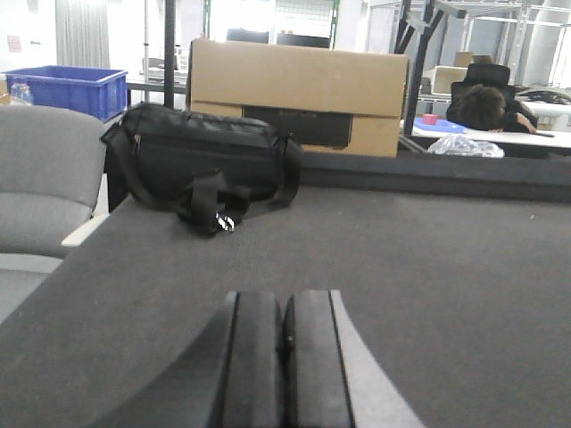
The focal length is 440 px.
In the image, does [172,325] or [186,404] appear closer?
[186,404]

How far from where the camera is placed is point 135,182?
777mm

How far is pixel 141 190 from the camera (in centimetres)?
77.9

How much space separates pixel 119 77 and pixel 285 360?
1791mm

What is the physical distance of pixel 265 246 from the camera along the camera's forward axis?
2.122ft

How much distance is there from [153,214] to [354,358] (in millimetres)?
696

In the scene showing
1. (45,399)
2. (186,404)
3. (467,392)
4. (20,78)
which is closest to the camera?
(186,404)

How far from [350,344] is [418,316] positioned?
442 mm

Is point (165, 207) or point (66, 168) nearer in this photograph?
point (165, 207)

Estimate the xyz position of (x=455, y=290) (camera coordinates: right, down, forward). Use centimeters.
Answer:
(22.8, 12.2, 56.3)

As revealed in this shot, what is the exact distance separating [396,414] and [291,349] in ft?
0.081

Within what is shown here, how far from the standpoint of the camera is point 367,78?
922mm

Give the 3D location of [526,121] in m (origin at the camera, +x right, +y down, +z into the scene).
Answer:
(1.339, -0.389, 2.373)

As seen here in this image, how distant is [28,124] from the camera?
1.173 meters

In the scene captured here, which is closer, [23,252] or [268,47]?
[268,47]

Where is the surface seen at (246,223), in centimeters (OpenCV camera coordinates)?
(-5.0, 4.9, 73.3)

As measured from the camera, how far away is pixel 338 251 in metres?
0.650

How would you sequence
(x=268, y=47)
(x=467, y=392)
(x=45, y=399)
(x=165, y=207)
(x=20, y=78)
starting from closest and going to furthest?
(x=45, y=399), (x=467, y=392), (x=165, y=207), (x=268, y=47), (x=20, y=78)

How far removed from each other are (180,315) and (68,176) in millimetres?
841

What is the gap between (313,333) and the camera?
9.5 cm

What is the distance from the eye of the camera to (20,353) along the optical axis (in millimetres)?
403

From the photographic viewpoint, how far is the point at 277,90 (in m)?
0.922

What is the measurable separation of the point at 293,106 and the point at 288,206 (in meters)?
0.234
